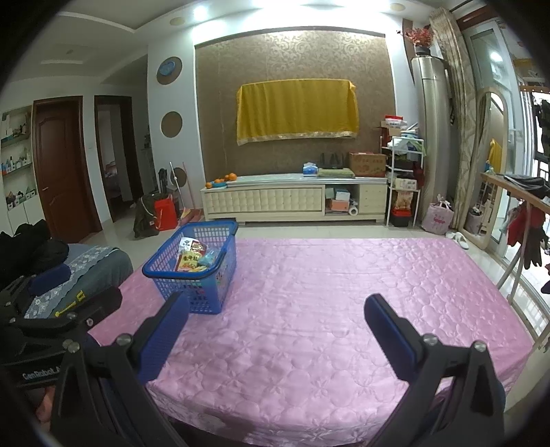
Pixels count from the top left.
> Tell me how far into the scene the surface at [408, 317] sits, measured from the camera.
Close to 0.36 m.
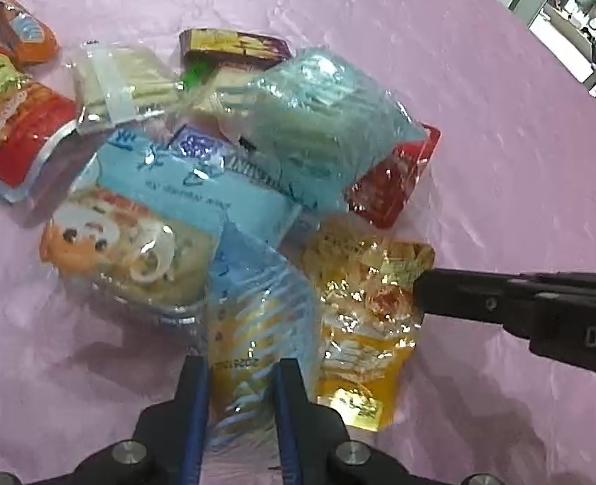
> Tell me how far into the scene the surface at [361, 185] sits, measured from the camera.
Close to 0.22 m.
